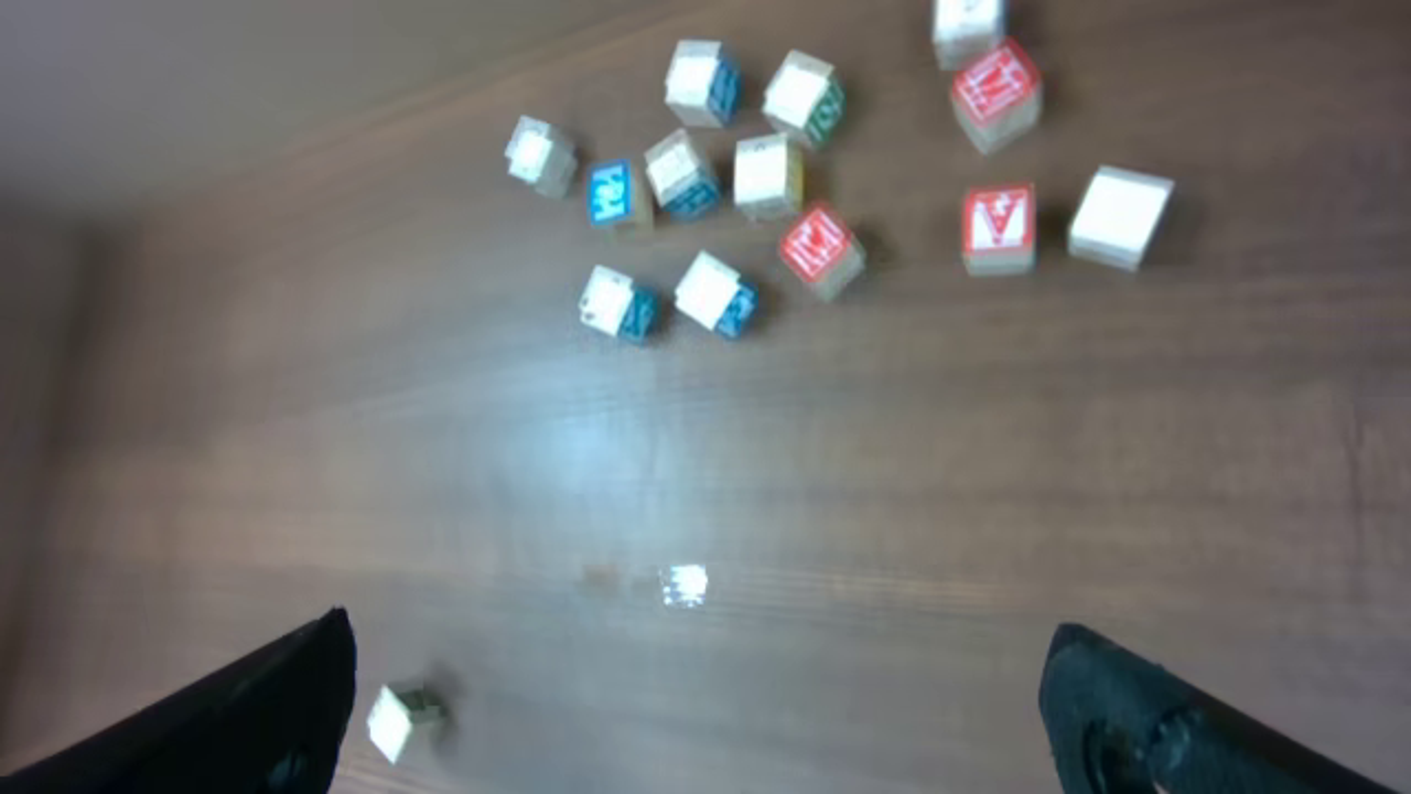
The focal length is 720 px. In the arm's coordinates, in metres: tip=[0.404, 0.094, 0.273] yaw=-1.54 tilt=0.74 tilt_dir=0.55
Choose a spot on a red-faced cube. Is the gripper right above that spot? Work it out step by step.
Red-faced cube: pixel (821, 252)
Going straight down, the gripper lands at: (944, 571)
Gap right in the picture ≈ -0.048 m
Gap up in the picture ≈ 0.161 m
Picture right, in the arm's axes = (cos(yaw), sin(yaw)) = (cos(-1.54), sin(-1.54)) = (0.031, -1.000)
Picture up, in the arm's axes = (-sin(yaw), cos(yaw)) = (1.000, 0.031)
Move = gap right · picture right + gap up · picture up = -0.048 · (0.031, -1.000) + 0.161 · (1.000, 0.031) = (0.160, 0.053) m
Goal = tip + move = (0.404, 0.094) + (0.160, 0.053) = (0.564, 0.147) m
Distance to move = √(0.160² + 0.053²) = 0.169 m
Lined up (within 0.02 m)? 0.169 ≥ 0.02, so no
